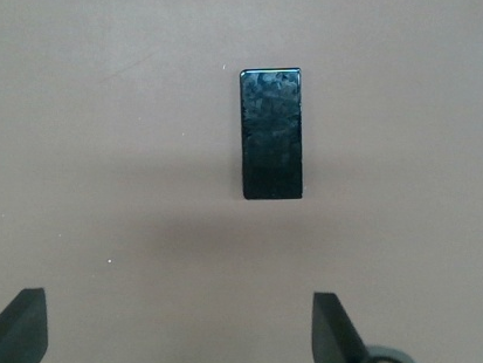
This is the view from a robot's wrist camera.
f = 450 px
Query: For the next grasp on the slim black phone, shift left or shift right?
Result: Right.
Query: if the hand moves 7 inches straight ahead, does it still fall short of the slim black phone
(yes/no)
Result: Yes.
